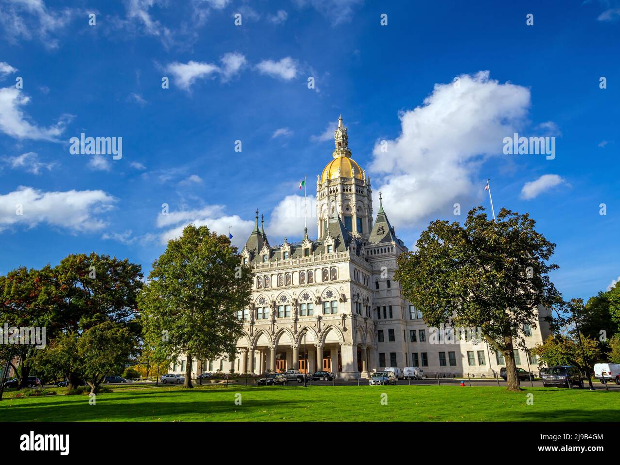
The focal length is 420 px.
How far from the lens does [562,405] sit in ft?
66.3

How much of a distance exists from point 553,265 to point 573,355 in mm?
15880

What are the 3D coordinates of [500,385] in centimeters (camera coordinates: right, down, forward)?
(1722, 1383, 3796)

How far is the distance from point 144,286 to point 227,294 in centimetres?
891

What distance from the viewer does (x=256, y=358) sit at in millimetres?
70406

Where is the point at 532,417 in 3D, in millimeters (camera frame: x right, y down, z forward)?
(8498, 7064, 16025)

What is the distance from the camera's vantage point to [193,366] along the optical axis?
75955mm

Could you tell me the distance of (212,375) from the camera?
6334 cm

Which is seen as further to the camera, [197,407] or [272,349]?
[272,349]

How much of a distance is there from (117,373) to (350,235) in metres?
51.0

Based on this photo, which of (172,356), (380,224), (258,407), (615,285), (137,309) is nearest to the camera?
(258,407)

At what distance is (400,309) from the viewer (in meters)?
70.3

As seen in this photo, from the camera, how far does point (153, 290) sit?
129 ft

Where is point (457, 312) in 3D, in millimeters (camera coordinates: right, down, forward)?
(10403, 5690, 29674)

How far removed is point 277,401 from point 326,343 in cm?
4063

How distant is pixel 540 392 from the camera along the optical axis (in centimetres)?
2915

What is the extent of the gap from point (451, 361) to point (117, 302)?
5059 cm

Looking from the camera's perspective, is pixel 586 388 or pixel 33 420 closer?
pixel 33 420

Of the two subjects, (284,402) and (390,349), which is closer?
(284,402)

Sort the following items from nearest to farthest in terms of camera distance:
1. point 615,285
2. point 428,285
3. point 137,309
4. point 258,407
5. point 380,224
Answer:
point 258,407 → point 428,285 → point 137,309 → point 615,285 → point 380,224

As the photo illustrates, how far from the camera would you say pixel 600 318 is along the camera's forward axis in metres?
61.4

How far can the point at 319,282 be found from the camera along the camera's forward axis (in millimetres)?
65492

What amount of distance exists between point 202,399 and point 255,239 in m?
52.3
